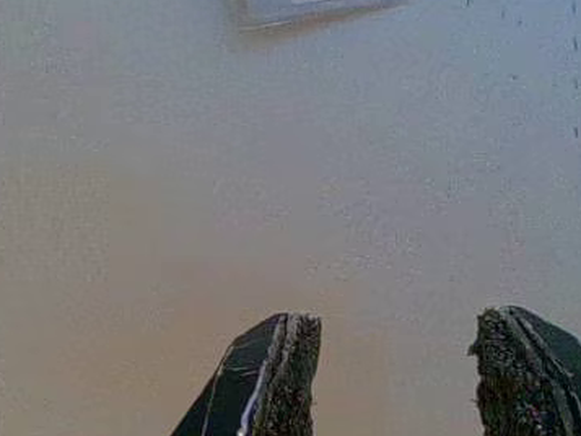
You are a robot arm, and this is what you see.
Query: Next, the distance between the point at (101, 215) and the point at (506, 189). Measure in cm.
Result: Approximately 15.4 cm.
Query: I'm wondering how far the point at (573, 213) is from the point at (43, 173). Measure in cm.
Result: Approximately 19.8 cm.
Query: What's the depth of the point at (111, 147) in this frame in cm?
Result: Approximately 24.5 cm.
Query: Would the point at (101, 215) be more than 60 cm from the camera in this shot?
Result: No.
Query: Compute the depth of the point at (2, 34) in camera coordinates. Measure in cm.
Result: Approximately 22.5 cm.
